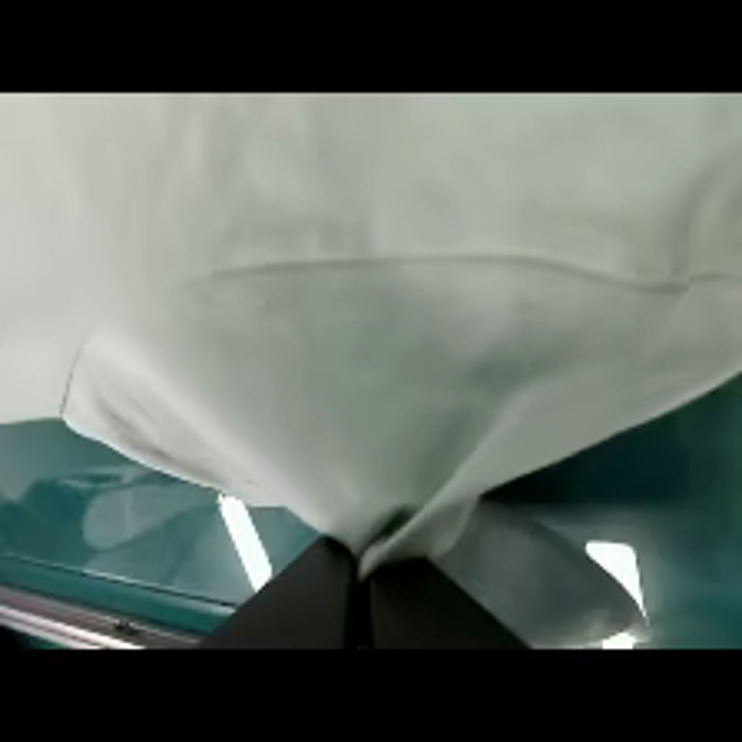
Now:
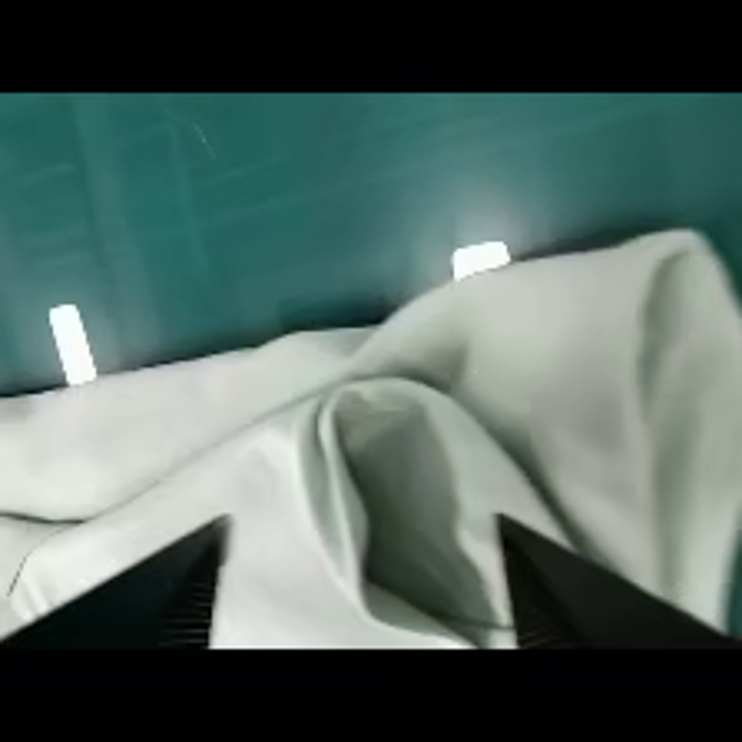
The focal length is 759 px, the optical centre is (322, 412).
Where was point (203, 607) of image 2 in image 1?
on the gripper
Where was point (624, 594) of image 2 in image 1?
on the gripper
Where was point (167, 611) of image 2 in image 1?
on the gripper
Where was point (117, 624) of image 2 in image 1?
on the gripper
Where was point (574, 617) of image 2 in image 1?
on the gripper
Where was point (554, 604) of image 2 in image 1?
on the gripper
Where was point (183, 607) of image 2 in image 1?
on the gripper
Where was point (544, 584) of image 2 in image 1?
on the gripper
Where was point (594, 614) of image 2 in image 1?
on the gripper
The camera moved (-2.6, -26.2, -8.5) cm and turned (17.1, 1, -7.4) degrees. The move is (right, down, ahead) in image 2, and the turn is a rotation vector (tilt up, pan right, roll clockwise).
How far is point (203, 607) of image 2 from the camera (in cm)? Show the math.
In image 1: it moves with the camera, so can't triangulate
Depth ≈ 14.8 cm
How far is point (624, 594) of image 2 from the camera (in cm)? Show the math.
In image 1: it moves with the camera, so can't triangulate
Depth ≈ 12.1 cm
